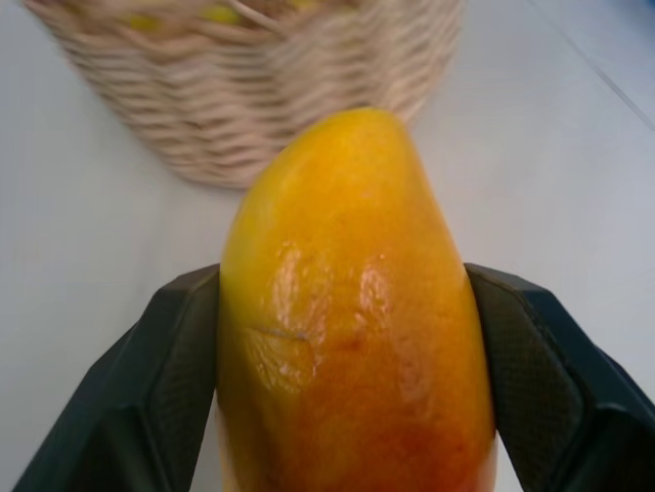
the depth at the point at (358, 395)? Approximately 0.07 m.
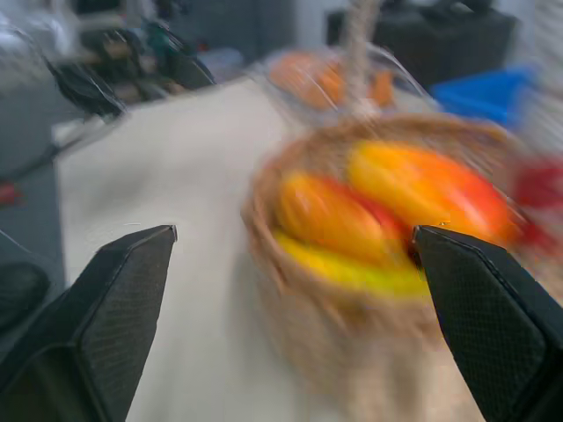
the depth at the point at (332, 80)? Approximately 0.49 m.
